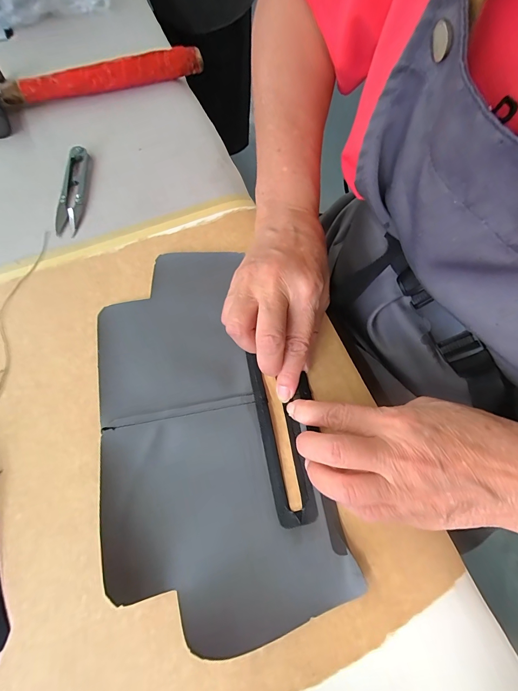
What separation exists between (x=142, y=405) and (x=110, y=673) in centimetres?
16.5

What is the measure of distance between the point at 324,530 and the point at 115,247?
297 mm

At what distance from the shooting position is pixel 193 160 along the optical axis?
33.3 cm

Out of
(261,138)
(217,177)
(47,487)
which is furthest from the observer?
(217,177)

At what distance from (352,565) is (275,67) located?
1.281 ft

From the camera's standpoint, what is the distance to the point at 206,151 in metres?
0.337

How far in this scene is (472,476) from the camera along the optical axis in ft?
0.594

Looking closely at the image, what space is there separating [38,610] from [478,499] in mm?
282

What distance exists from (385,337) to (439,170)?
0.150 meters

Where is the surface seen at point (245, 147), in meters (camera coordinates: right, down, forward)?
(-0.052, -0.778, 1.237)

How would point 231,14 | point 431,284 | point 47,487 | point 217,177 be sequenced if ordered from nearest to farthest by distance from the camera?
point 431,284 → point 47,487 → point 217,177 → point 231,14

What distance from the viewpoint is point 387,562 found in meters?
0.221

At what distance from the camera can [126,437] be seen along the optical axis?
237mm

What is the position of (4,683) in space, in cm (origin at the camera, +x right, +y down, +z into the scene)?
(-15.3, 20.3, 18.9)

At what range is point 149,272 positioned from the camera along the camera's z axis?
289 mm

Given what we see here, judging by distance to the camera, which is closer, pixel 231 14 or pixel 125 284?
pixel 125 284

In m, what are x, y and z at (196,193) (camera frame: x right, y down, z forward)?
(-0.064, -0.155, 0.321)

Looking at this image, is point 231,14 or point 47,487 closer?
point 47,487

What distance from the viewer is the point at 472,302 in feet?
0.612

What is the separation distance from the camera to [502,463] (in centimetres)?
18.0

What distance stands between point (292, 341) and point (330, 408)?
0.180ft

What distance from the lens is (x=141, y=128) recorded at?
35.1cm

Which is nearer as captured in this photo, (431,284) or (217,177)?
(431,284)
